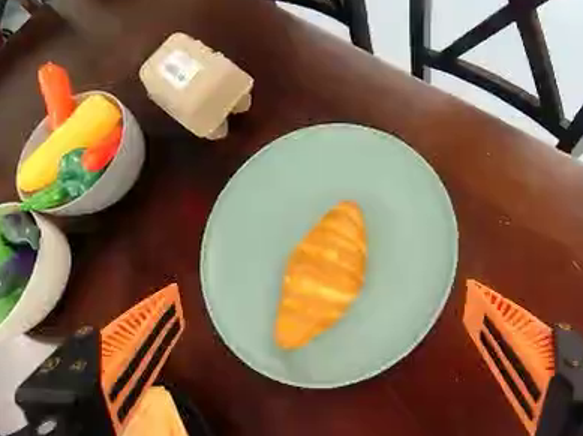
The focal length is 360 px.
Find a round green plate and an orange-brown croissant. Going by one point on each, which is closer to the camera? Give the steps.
Round green plate: at (411, 192), depth ≈ 34.2 cm
Orange-brown croissant: at (321, 276), depth ≈ 30.2 cm
Comparison: 30.2 < 34.2
Closer: orange-brown croissant
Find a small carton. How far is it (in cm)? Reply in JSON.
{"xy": [194, 86], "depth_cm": 40.6}
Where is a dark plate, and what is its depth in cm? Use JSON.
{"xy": [206, 430], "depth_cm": 31.3}
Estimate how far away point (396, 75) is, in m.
0.41
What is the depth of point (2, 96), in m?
0.66
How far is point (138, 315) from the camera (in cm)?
14.5
